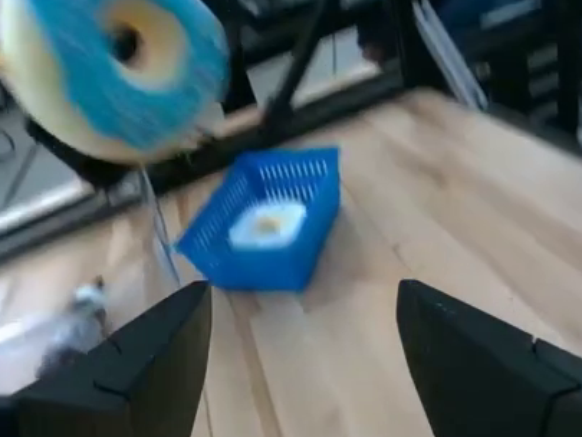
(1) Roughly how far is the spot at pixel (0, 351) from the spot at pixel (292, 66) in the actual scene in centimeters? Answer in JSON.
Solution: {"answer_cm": 45.0}
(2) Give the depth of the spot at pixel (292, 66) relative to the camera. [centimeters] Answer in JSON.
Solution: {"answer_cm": 58.1}
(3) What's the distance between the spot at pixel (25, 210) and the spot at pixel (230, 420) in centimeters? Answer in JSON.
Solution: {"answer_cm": 53.8}
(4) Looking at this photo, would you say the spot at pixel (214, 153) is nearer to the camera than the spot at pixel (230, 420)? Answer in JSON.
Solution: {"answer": false}
